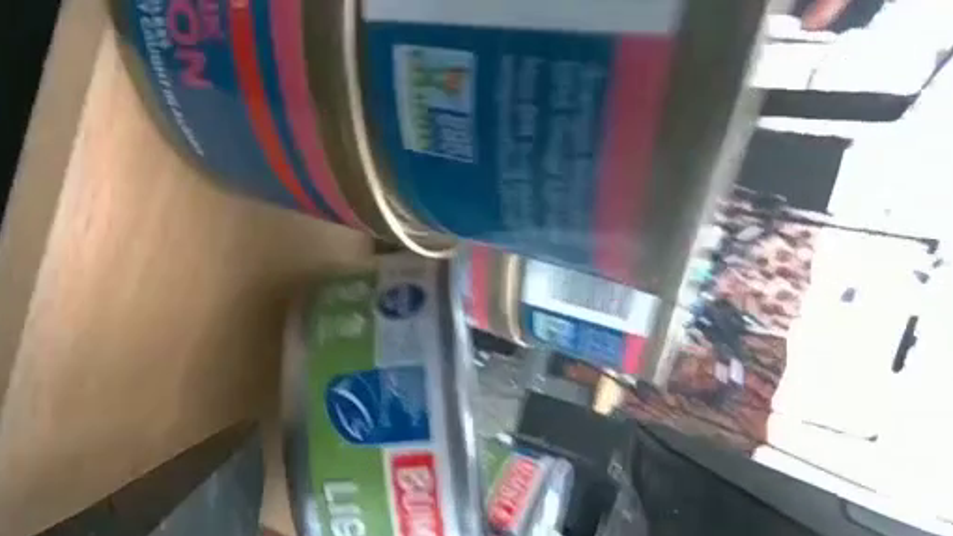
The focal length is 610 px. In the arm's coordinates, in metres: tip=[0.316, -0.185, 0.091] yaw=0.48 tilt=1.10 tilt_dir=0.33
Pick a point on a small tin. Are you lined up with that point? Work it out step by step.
Small tin: pixel (393, 458)
Spot straight below the gripper: (445, 440)
Offset right in the picture ≈ -0.006 m
Offset up in the picture ≈ -0.003 m
Picture right, in the arm's axes = (cos(yaw), sin(yaw)) = (cos(0.48), sin(0.48)) = (0.887, 0.462)
Picture up, in the arm's axes = (-sin(yaw), cos(yaw)) = (-0.462, 0.887)
Move = offset right * picture right + offset up * picture up = -0.006 * (0.887, 0.462) + (-0.003) * (-0.462, 0.887) = (-0.004, -0.005) m
Target = tip + move = (0.316, -0.185) + (-0.004, -0.005) = (0.312, -0.190) m
Length of the move = sqrt((-0.004)^2 + (-0.005)^2) = 0.006 m
Lined up (within 0.02 m)? 0.006 < 0.02, so yes
